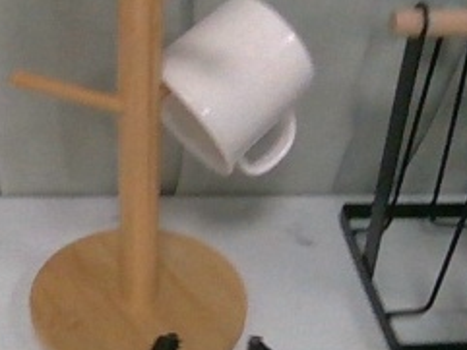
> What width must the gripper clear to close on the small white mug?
Close to 84 mm.
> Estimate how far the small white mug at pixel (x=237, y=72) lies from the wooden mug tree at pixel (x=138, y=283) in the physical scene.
Best guess: 133 mm.
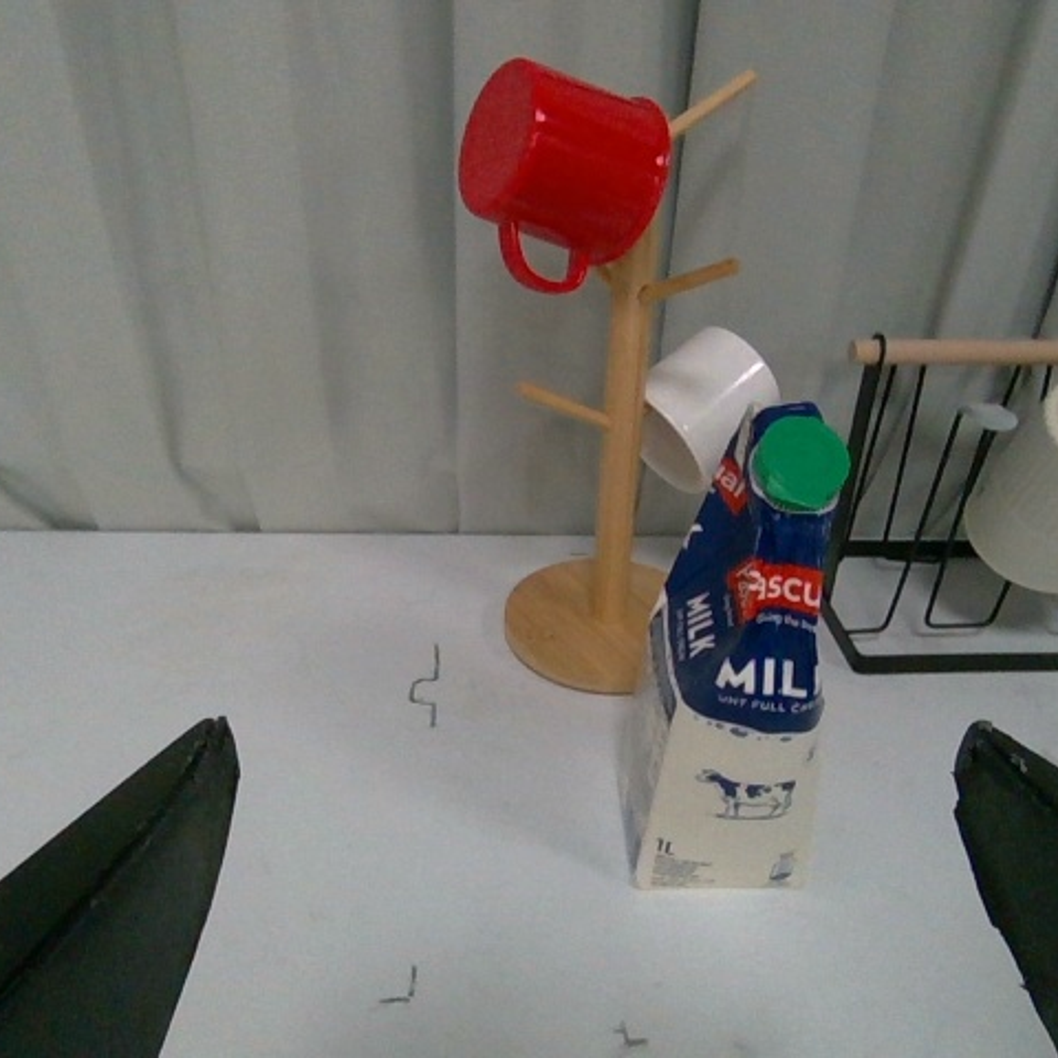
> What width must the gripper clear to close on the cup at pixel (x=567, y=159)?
Close to 87 mm.
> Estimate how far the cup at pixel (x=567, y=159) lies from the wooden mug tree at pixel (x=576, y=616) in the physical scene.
Best guess: 265 mm.
